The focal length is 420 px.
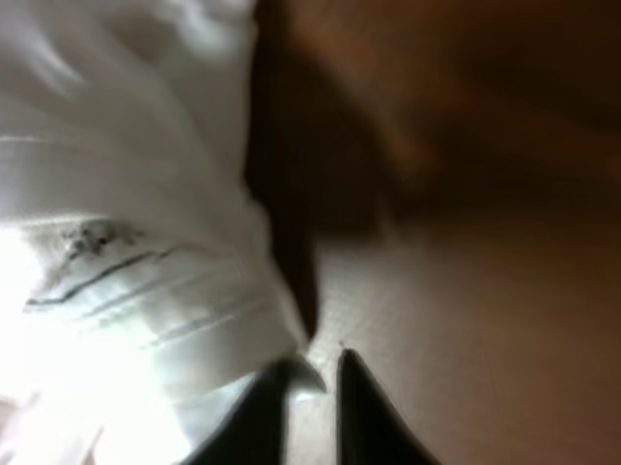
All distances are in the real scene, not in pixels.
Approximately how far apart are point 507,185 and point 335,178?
4.8cm

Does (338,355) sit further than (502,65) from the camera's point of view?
Yes

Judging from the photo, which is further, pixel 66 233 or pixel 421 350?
pixel 421 350

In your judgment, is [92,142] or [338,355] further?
[338,355]

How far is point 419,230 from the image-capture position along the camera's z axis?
4.89 inches

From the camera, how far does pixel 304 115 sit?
0.123 metres

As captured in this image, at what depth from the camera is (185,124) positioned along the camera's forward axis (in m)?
0.118

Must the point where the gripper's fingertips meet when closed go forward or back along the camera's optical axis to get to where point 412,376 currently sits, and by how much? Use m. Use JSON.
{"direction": "forward", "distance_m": 0.041}

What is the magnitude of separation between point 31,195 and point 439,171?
10.6 cm

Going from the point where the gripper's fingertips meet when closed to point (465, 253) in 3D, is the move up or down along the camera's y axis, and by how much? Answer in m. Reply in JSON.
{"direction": "up", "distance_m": 0.028}

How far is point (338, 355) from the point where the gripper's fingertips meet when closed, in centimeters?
4.6

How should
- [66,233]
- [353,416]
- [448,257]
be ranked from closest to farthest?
1. [353,416]
2. [66,233]
3. [448,257]

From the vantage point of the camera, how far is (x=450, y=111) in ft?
0.375

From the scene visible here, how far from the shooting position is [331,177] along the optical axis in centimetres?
12.6

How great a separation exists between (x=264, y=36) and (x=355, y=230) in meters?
0.062

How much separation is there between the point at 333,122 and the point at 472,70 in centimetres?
4.0

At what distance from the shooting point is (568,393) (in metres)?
0.127

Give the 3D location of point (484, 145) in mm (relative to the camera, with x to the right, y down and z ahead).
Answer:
(48, -24, 114)

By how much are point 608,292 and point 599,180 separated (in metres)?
0.032

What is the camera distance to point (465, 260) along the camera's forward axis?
12.3 cm

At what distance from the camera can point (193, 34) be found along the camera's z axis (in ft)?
0.380

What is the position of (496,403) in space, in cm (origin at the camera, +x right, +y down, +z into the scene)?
(5.9, 5.5, 13.3)

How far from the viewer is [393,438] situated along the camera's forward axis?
5.9 centimetres

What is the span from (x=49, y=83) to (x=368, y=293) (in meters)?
0.106

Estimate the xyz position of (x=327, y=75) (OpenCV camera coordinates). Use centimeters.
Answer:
(0.5, -4.5, 11.9)

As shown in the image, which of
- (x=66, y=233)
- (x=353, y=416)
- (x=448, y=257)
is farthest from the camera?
(x=448, y=257)

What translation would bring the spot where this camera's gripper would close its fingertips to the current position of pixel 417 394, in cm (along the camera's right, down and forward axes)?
(3.5, 1.9, 4.2)
